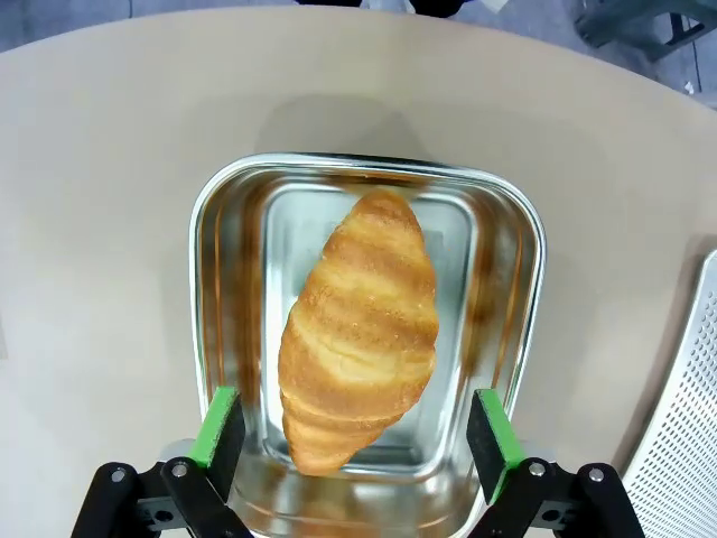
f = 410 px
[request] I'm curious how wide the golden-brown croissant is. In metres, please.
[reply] 0.066 metres
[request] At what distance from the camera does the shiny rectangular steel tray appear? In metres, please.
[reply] 0.148 metres
